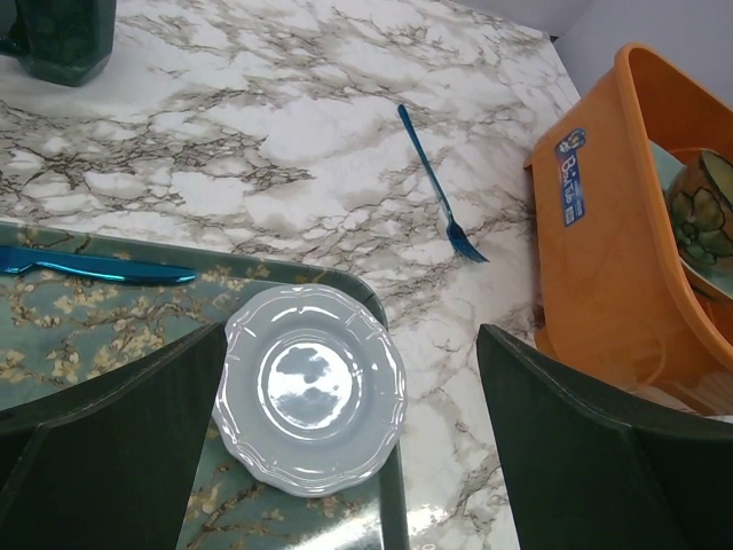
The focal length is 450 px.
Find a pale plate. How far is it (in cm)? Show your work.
Location: (312, 403)
Endpoints: (296, 494), (329, 287)
Apparent size = √((329 - 296)² + (494 - 287)²) = 210 px
True size ≈ 14.7 cm
Depth = focal length · true size / apparent size = 450 · 14.7 / 210 = 31.5 cm
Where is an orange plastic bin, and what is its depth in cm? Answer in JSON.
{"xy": [627, 321], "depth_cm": 37.4}
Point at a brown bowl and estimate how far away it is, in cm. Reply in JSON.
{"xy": [701, 194], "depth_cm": 39.4}
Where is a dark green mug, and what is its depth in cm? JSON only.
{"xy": [60, 39], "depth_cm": 30.0}
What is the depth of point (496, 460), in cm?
39.3
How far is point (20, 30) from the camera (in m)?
0.290
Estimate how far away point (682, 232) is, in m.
0.416
